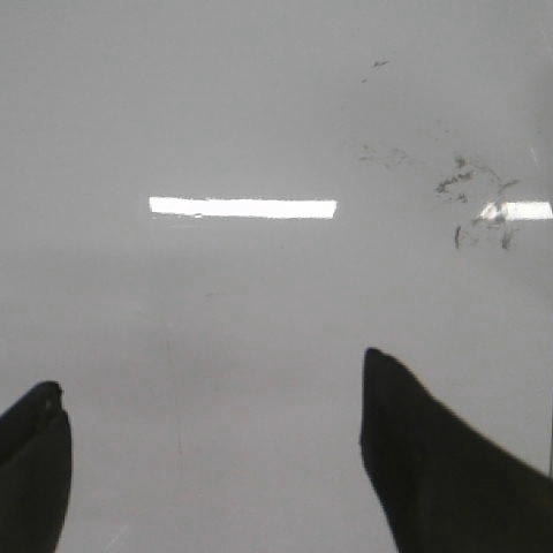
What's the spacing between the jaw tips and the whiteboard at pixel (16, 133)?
0.28 m.

